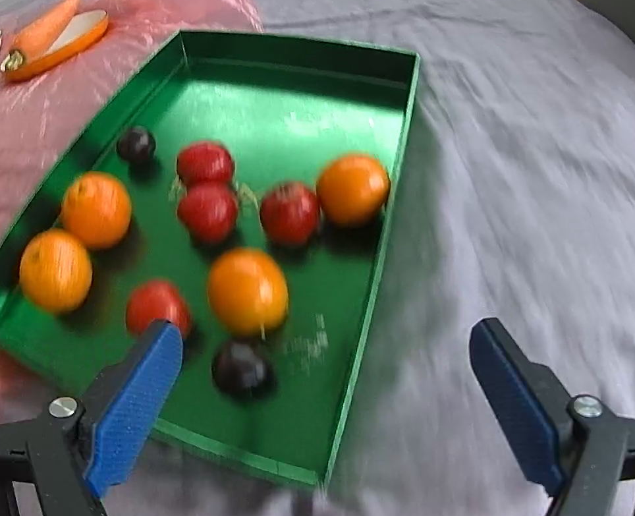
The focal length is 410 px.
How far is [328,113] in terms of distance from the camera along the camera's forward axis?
0.948 ft

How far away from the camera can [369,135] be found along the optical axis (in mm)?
274

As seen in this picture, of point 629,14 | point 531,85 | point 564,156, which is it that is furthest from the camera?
point 629,14

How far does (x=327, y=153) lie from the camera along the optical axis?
26.5 centimetres

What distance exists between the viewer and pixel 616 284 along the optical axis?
0.18 meters

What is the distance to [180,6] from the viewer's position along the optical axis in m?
0.39

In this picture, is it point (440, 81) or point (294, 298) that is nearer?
point (294, 298)

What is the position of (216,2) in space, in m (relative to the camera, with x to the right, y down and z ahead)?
(-0.114, -0.278, 0.374)

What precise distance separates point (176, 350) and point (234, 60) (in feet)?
0.98

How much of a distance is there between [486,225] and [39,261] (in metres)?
0.25

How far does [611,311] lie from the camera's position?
0.577 feet

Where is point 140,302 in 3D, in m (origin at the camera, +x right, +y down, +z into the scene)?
(-0.084, 0.023, 0.180)

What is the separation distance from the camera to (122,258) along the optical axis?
0.22 metres

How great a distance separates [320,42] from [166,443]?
30.1cm

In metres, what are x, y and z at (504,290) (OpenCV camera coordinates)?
(0.095, 0.019, 0.193)

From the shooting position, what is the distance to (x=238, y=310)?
0.18 metres

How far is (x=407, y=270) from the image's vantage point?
0.21 meters

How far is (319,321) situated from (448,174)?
12.0 centimetres

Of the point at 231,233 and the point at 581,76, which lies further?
the point at 581,76

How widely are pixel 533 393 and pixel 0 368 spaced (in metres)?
0.25

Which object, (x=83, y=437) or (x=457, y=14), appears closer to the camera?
(x=83, y=437)

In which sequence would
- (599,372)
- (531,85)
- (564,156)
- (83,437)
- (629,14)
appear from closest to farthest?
(83,437) → (599,372) → (564,156) → (531,85) → (629,14)

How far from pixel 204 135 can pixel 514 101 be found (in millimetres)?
243
